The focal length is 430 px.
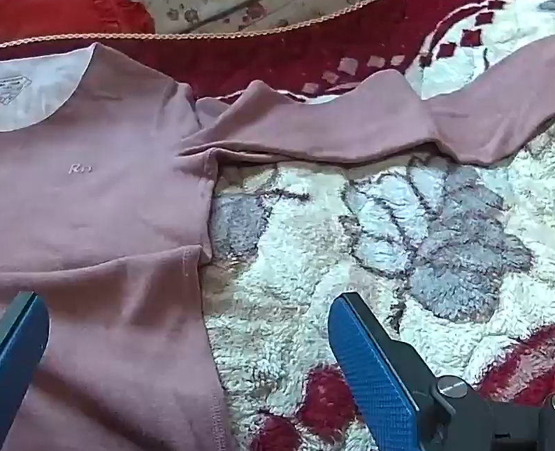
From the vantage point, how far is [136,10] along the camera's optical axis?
483 mm

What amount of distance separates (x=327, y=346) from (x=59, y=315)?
0.14 meters

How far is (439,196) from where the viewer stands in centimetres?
28.7

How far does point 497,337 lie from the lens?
21.5cm

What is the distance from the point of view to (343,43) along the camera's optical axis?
0.48m

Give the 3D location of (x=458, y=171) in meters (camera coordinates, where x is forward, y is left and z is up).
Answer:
(0.310, -0.140, 0.037)

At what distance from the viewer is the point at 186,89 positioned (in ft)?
1.36

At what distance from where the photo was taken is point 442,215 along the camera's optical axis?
27.5cm

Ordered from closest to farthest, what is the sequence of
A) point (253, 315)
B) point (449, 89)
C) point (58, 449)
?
point (58, 449)
point (253, 315)
point (449, 89)

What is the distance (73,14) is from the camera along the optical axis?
0.41 metres

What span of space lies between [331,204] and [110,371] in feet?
0.58

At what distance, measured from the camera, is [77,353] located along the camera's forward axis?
0.646 ft

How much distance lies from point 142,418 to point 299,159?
219 millimetres

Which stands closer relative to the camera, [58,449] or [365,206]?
[58,449]

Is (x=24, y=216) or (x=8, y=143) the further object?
(x=8, y=143)

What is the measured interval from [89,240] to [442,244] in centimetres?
22.4

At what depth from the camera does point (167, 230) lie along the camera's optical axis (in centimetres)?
26.2

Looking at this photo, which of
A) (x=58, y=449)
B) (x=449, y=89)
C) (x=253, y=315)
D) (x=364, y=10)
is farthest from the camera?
(x=364, y=10)

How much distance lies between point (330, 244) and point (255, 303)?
2.43 inches

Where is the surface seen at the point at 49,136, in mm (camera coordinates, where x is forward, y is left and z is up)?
(353, 209, 81)

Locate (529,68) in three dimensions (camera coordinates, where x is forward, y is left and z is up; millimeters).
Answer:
(334, -243, 133)

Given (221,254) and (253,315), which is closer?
(253,315)

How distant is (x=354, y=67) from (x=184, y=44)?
0.647 feet
